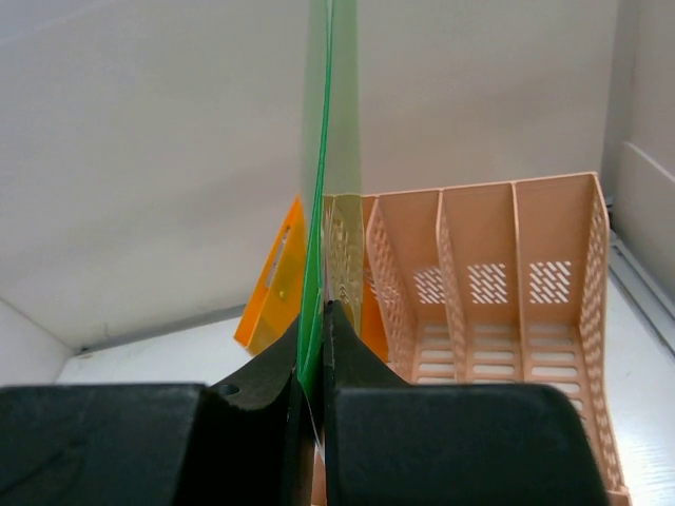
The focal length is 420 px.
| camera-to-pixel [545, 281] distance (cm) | 56.3 |
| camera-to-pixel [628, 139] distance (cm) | 64.5 |
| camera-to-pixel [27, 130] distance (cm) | 61.3 |
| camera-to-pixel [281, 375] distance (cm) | 8.3 |
